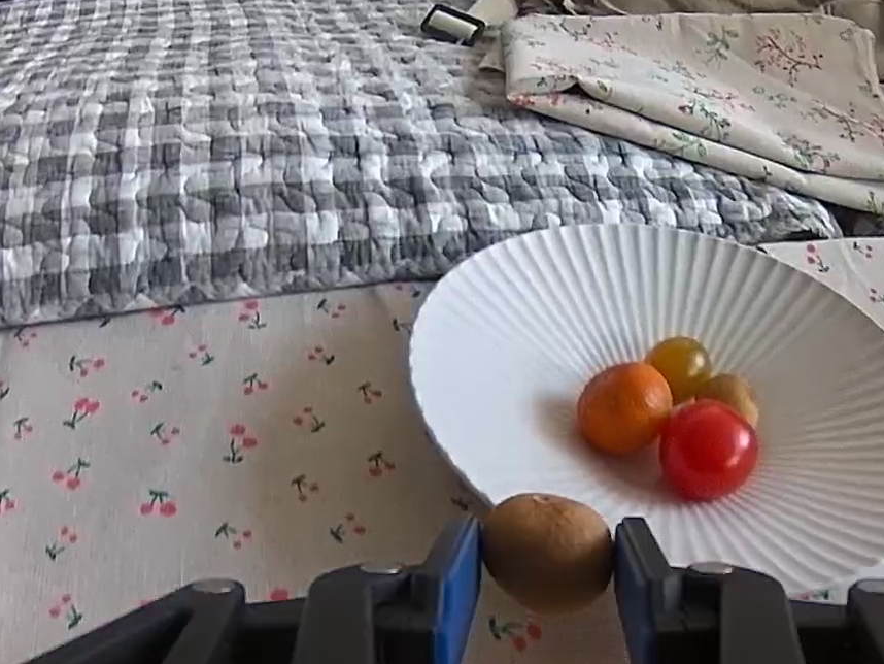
At which pixel can you see a cherry-print cloth, and how far away, in centimeters? (44, 444), 26.3 centimeters
Find a grey checked quilt. Give the pixel, then the depth in centimeters. (199, 145), 35.6 centimeters
Give the pixel coordinates of a small tan fruit. (729, 395)
Check whether the camera can see a white ribbed plate. Write 1 for yes and 0 for no. 1
